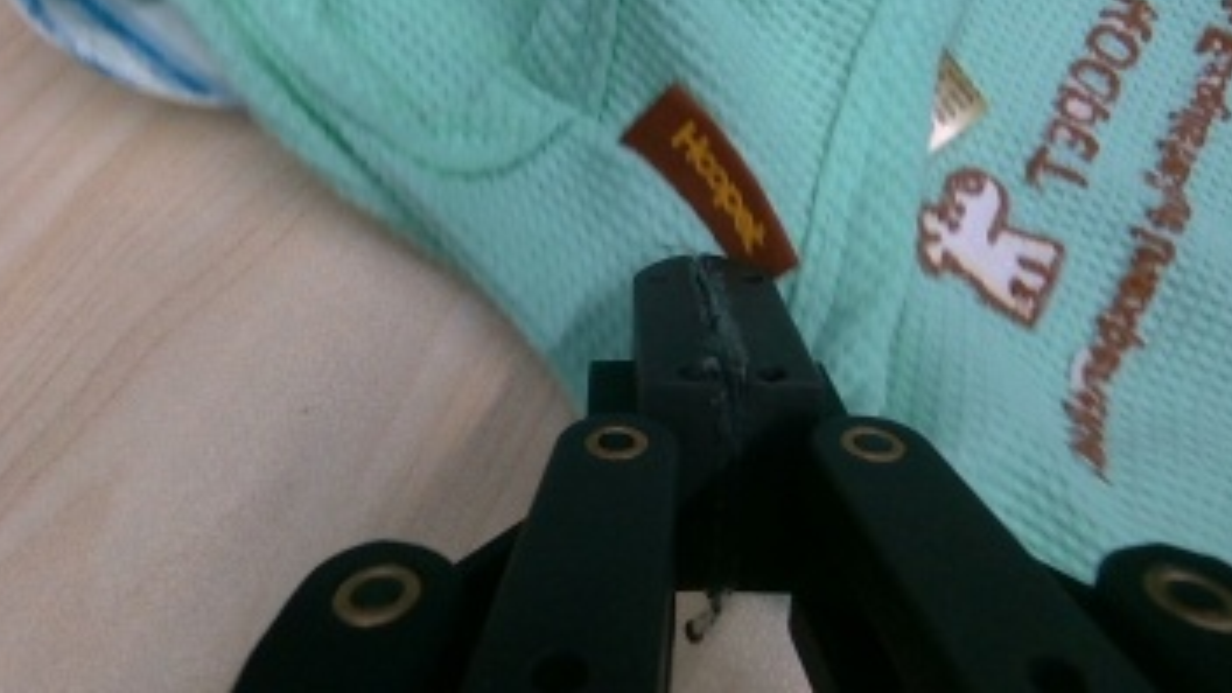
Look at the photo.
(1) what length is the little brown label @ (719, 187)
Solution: Roughly 3 centimetres
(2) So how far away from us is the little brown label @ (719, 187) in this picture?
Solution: Roughly 10 centimetres
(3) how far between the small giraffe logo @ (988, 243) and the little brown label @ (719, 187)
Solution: Roughly 4 centimetres
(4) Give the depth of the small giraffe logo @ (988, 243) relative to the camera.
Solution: Roughly 10 centimetres
